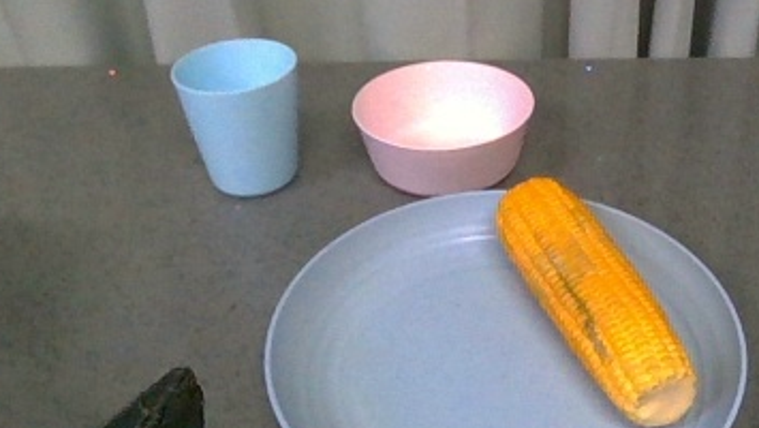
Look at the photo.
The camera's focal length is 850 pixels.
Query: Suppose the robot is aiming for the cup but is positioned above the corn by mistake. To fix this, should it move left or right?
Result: Left.
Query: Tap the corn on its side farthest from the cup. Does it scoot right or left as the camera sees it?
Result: Left.
